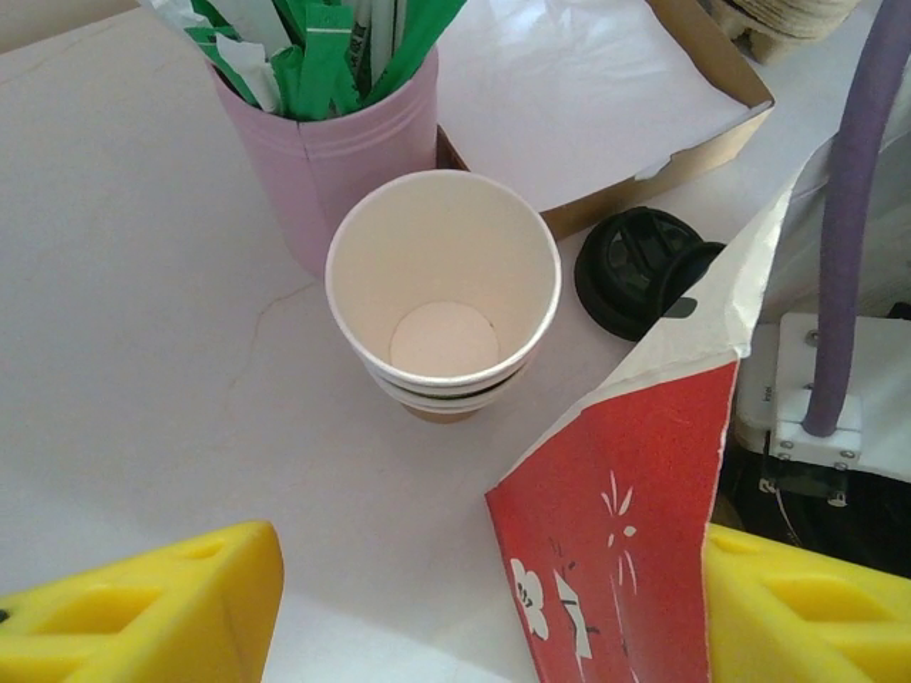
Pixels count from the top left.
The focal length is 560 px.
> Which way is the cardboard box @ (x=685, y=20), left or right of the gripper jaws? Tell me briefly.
Right, as far as I can tell.
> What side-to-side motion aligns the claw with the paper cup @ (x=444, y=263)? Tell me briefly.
9 mm left to line up with the paper cup @ (x=444, y=263).
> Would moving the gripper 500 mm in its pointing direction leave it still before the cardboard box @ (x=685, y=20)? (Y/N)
N.
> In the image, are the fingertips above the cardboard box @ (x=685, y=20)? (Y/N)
N.
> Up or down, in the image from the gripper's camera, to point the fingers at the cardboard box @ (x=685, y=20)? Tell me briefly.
Shift up.
